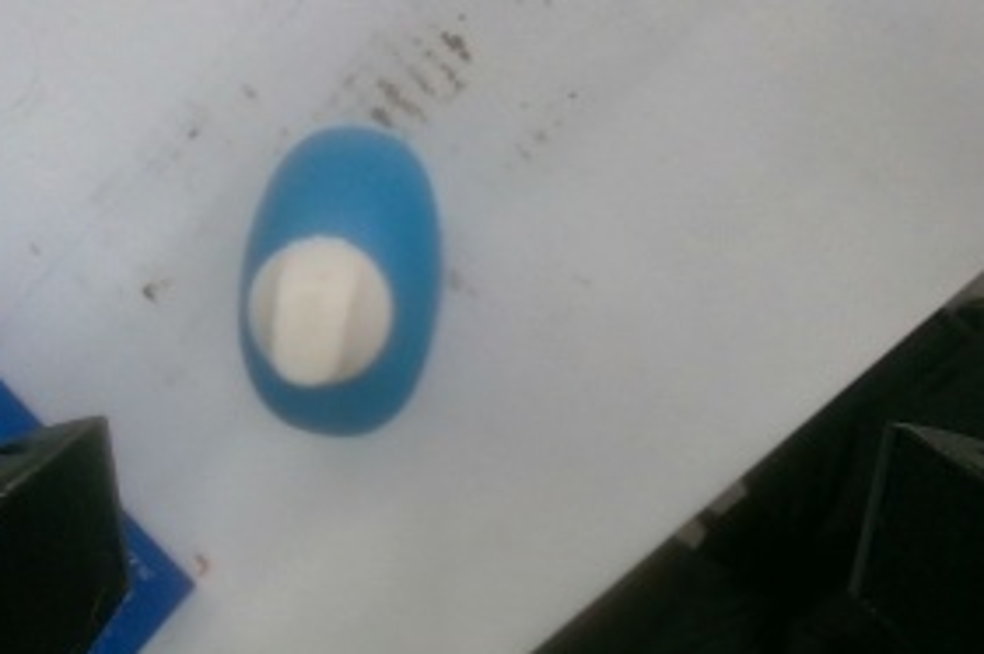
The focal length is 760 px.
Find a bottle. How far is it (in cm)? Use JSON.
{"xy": [341, 281], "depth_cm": 16.9}
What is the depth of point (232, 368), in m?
0.365
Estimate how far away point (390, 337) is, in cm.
18.1
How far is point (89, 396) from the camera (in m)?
0.369
